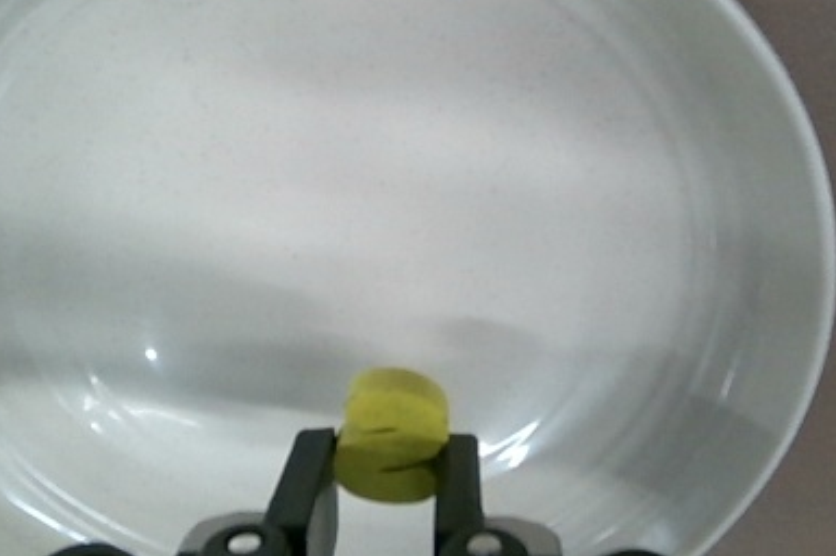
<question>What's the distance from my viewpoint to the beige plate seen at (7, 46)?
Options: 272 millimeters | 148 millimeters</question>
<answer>148 millimeters</answer>
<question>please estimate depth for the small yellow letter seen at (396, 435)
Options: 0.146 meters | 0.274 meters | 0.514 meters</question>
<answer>0.146 meters</answer>
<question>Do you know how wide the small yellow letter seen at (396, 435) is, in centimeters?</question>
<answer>1.8 centimeters</answer>
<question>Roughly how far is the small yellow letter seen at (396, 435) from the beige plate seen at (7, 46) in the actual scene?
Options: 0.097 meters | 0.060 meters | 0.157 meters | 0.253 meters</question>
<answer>0.097 meters</answer>
